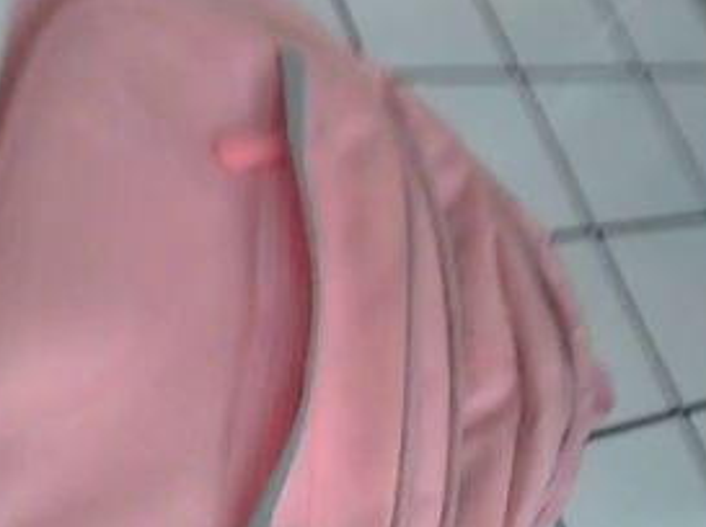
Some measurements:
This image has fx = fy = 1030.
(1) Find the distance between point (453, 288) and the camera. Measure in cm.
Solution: It's 36.7 cm away.
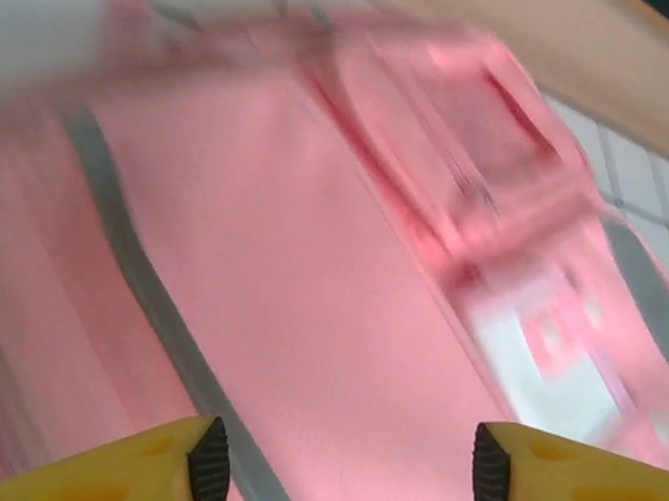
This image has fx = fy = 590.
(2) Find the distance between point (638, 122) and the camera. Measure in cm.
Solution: It's 67.8 cm away.
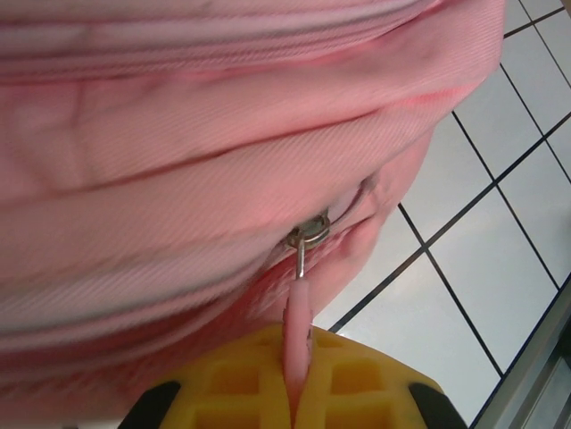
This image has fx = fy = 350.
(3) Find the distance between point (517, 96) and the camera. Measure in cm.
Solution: It's 32.1 cm away.
